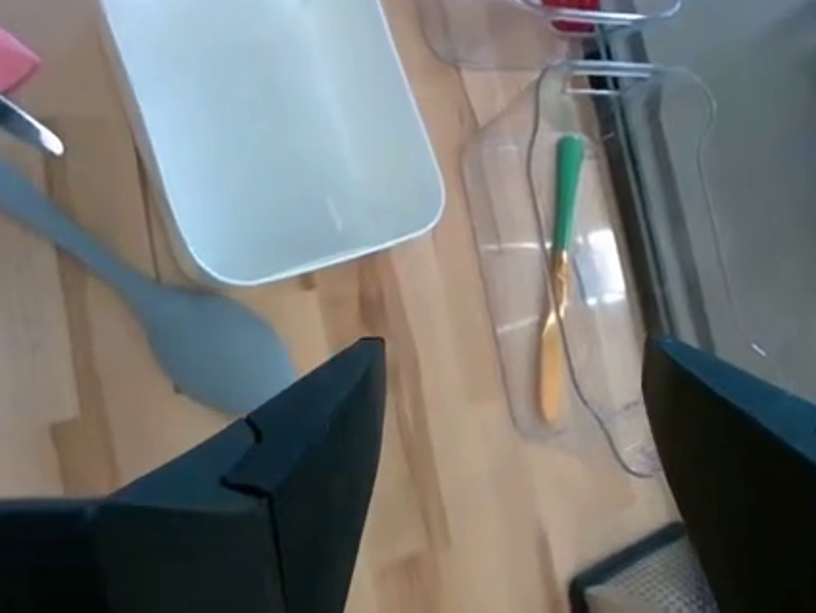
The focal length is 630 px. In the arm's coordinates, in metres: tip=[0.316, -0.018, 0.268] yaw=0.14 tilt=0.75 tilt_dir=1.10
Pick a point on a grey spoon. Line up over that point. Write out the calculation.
Grey spoon: pixel (223, 356)
Spot straight below the gripper: (250, 398)
Error right in the picture ≈ -0.017 m
Error up in the picture ≈ 0.023 m
Picture right, in the arm's axes = (cos(yaw), sin(yaw)) = (cos(0.14), sin(0.14)) = (0.990, 0.140)
Picture up, in the arm's axes = (-sin(yaw), cos(yaw)) = (-0.140, 0.990)
Move = error right × picture right + error up × picture up = -0.017 × (0.990, 0.140) + 0.023 × (-0.140, 0.990) = (-0.020, 0.020) m
Goal = tip + move = (0.316, -0.018) + (-0.020, 0.020) = (0.296, 0.002) m
Distance to move = √((-0.020)² + 0.020²) = 0.028 m
Lined up to begin with (within 0.02 m)? 0.028 ≥ 0.02, so no
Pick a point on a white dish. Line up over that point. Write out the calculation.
White dish: pixel (287, 150)
Spot straight below the gripper: (250, 398)
Error right in the picture ≈ 0.008 m
Error up in the picture ≈ 0.149 m
Picture right, in the arm's axes = (cos(yaw), sin(yaw)) = (cos(0.14), sin(0.14)) = (0.990, 0.140)
Picture up, in the arm's axes = (-sin(yaw), cos(yaw)) = (-0.140, 0.990)
Move = error right × picture right + error up × picture up = 0.008 × (0.990, 0.140) + 0.149 × (-0.140, 0.990) = (-0.013, 0.149) m
Goal = tip + move = (0.316, -0.018) + (-0.013, 0.149) = (0.303, 0.131) m
Distance to move = √((-0.013)² + 0.149²) = 0.150 m
Lined up to begin with (within 0.02 m)? 0.150 ≥ 0.02, so no
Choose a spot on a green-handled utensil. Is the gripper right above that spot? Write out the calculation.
Green-handled utensil: pixel (573, 143)
Spot straight below the gripper: (250, 398)
Error right in the picture ≈ 0.233 m
Error up in the picture ≈ 0.206 m
Picture right, in the arm's axes = (cos(yaw), sin(yaw)) = (cos(0.14), sin(0.14)) = (0.990, 0.140)
Picture up, in the arm's axes = (-sin(yaw), cos(yaw)) = (-0.140, 0.990)
Move = error right × picture right + error up × picture up = 0.233 × (0.990, 0.140) + 0.206 × (-0.140, 0.990) = (0.202, 0.237) m
Goal = tip + move = (0.316, -0.018) + (0.202, 0.237) = (0.518, 0.219) m
Distance to move = √(0.202² + 0.237²) = 0.311 m
Lined up (within 0.02 m)? 0.311 ≥ 0.02, so no
